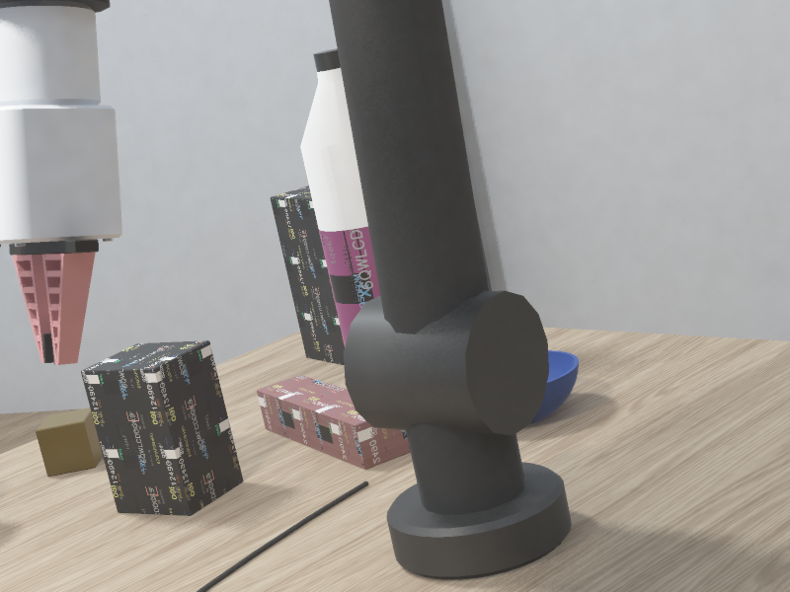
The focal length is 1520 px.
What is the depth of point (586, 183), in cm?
417.8
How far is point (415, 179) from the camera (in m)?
0.92
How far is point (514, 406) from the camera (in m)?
0.95
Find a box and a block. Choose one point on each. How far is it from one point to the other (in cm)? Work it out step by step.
Box: at (328, 422), depth ≈ 123.0 cm
Block: at (69, 442), depth ≈ 134.4 cm
Offset across the image ≈ 23.5 cm
Depth offset = 134.4 - 123.0 = 11.4 cm
Total distance = √(offset across the image² + depth offset²) = √(23.5² + 11.4²) = 26.1 cm
